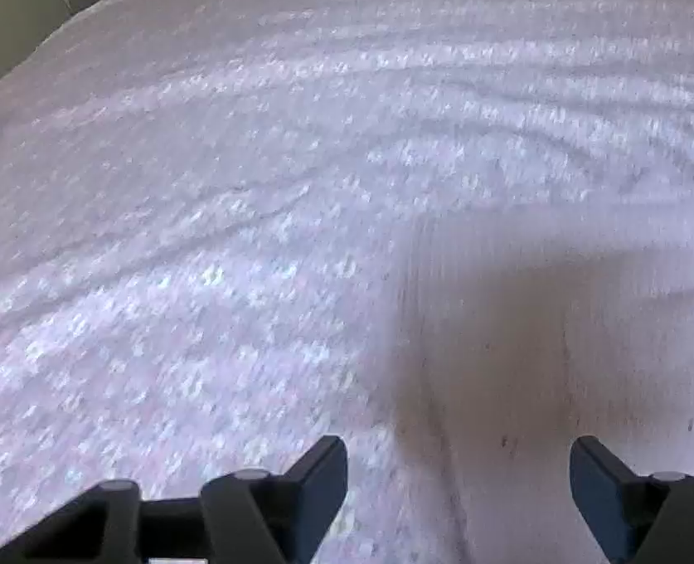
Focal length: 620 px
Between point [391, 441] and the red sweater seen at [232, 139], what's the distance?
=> I can't spot any red sweater.
